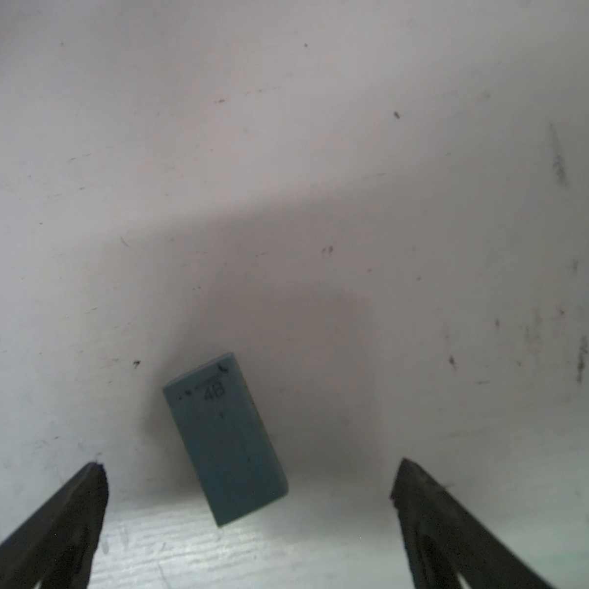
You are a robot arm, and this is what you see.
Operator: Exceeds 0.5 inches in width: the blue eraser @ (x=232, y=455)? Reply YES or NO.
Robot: YES
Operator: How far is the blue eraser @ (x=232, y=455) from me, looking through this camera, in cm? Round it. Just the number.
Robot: 10
